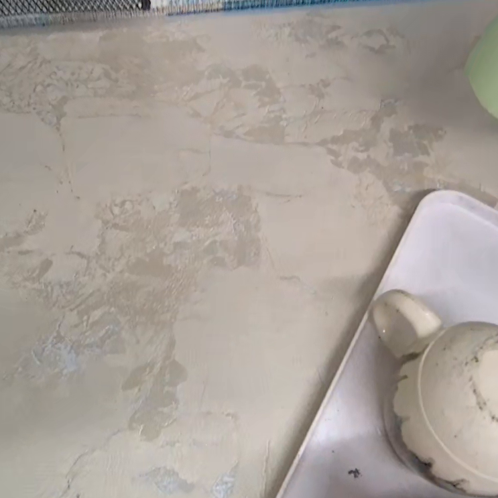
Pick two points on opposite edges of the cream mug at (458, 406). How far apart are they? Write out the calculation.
Physical size ≈ 9.5 cm
Opposite edges: (432, 479), (488, 323)
Size in the image = √((488 - 432)² + (479 - 323)²) = 166 px
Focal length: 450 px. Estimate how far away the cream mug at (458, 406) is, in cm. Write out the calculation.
Depth = focal length × physical size / size in the image = 450 × 9.5 / 166 = 25.8 cm
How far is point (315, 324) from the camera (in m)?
0.363
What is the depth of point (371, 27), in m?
0.514
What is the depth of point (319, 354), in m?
0.353
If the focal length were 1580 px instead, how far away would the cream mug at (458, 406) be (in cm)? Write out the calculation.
Depth = focal length × physical size / size in the image = 1580 × 9.5 / 166 = 90.4 cm
